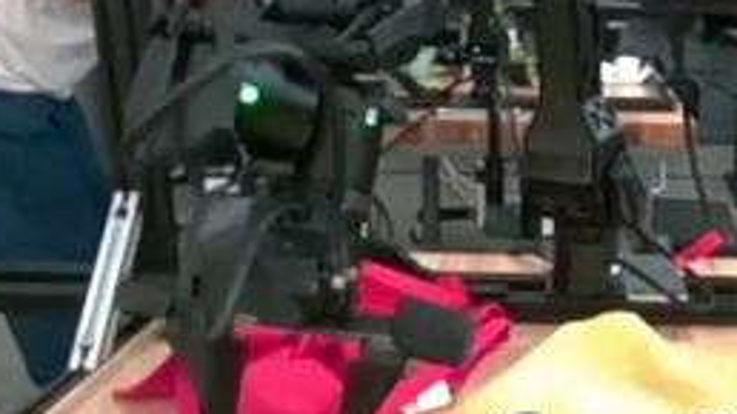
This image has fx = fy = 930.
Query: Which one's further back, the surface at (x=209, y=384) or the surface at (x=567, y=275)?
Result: surface at (x=567, y=275)
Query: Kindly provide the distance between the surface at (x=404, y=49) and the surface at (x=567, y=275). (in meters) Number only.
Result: 0.331
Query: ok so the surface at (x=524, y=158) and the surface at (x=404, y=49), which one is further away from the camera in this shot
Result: surface at (x=524, y=158)
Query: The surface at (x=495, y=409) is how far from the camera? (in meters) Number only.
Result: 0.571
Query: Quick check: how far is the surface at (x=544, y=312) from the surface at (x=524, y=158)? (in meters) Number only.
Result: 0.129
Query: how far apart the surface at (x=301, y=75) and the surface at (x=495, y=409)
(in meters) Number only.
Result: 0.244
